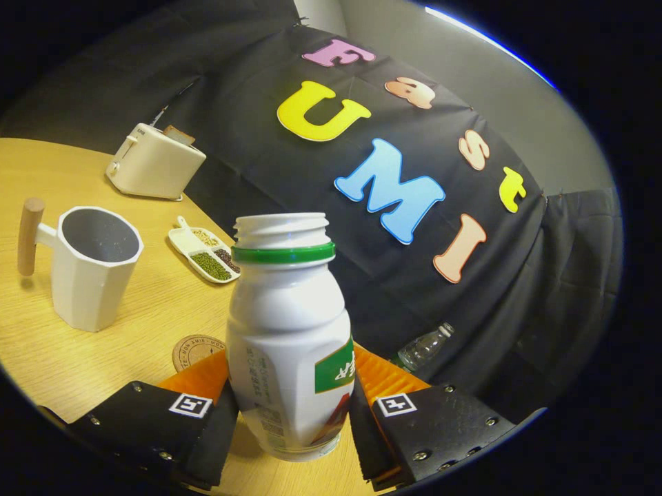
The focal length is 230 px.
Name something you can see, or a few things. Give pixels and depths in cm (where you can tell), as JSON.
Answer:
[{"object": "cup", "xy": [91, 269]}, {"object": "table", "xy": [56, 358]}, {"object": "coaster", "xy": [194, 350], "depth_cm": 16.5}, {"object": "bottle", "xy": [289, 337], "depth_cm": 6.9}]

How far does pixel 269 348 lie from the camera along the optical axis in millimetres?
67

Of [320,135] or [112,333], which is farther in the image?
[320,135]

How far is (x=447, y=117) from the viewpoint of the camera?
26.68 inches

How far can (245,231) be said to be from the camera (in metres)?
0.075

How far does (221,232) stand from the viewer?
0.560 m

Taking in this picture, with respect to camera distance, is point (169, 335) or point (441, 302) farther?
point (441, 302)

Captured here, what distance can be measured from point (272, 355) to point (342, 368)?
31 mm

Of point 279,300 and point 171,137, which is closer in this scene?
point 279,300

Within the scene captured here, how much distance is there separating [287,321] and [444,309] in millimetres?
810

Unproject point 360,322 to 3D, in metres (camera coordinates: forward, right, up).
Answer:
(0.712, 0.104, -0.279)

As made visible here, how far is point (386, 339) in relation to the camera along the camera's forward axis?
719mm

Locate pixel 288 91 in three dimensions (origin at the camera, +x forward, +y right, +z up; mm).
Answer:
(644, -125, 679)

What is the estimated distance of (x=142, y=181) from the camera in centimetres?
32.4

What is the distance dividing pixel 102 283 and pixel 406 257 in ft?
2.395

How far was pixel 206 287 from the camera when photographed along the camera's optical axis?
0.945 feet

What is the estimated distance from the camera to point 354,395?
8.3cm

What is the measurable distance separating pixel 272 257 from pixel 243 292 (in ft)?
0.066
